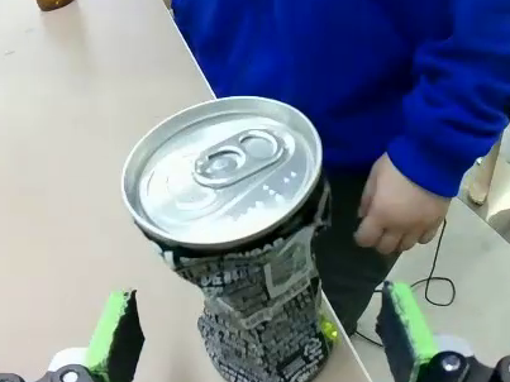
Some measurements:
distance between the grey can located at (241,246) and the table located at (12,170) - 27.1 centimetres
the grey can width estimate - 4.0 centimetres
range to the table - 30.5 centimetres
